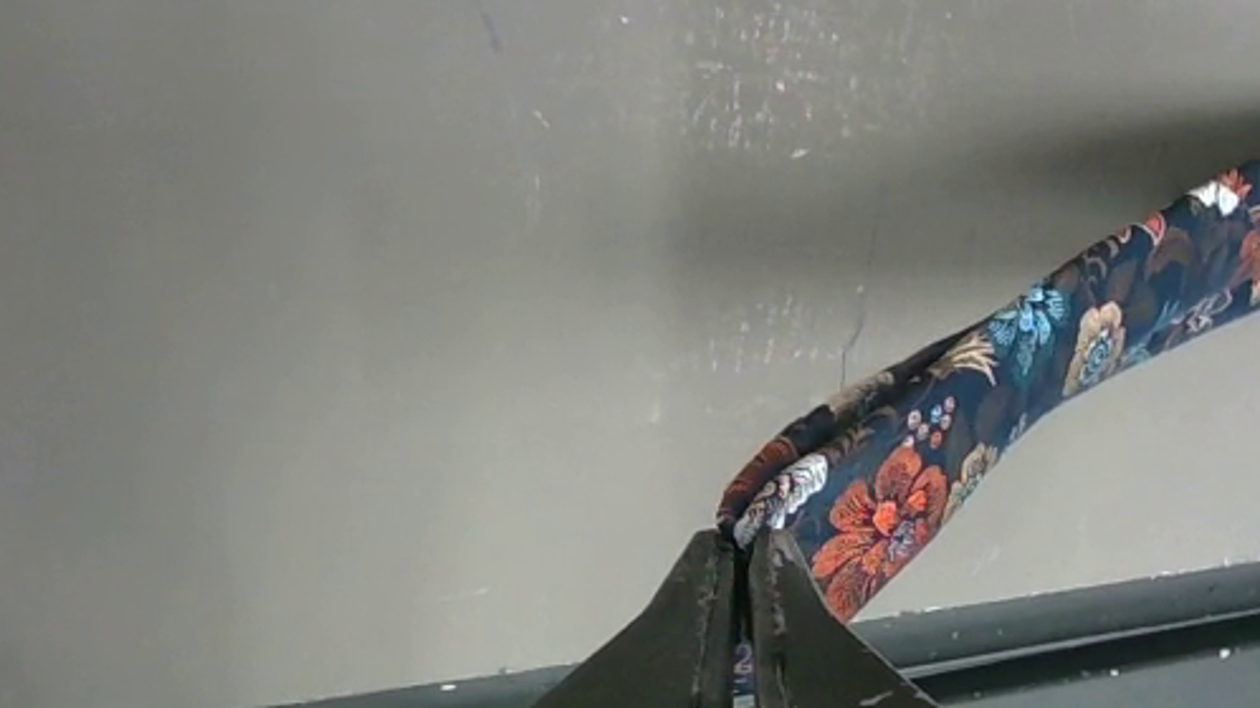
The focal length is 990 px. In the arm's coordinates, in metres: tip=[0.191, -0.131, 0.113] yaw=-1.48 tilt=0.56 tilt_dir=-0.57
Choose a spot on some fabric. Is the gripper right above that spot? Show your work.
Fabric: at (871, 471)
Spot straight below the gripper: (742, 551)
Gap right in the image ≈ 0.027 m
Gap up in the image ≈ 0.004 m
Image right, in the arm's axes = (cos(yaw), sin(yaw)) = (cos(-1.48), sin(-1.48)) = (0.091, -0.996)
Image up, in the arm's axes = (-sin(yaw), cos(yaw)) = (0.996, 0.091)
Move = gap right · image right + gap up · image up = 0.027 · (0.091, -0.996) + 0.004 · (0.996, 0.091) = (0.006, -0.027) m
Goal = tip + move = (0.191, -0.131) + (0.006, -0.027) = (0.197, -0.158) m
Length of the move = √(0.006² + (-0.027)²) = 0.028 m
Lined up (within 0.02 m)? 0.028 ≥ 0.02, so no
